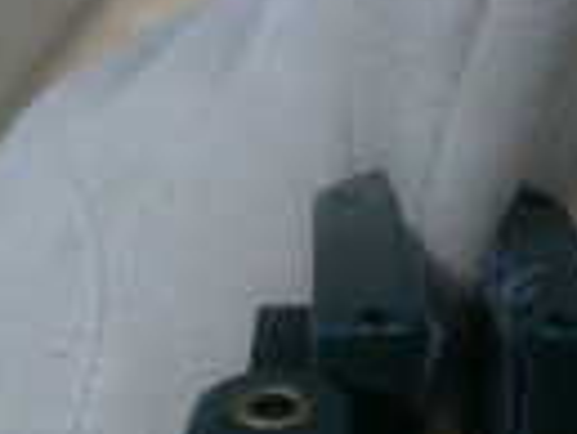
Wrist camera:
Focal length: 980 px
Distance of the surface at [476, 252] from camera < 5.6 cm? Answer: no
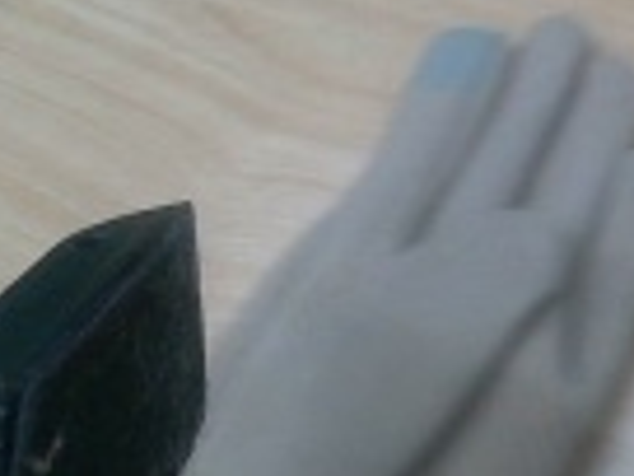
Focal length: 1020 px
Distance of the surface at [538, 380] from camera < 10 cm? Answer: no
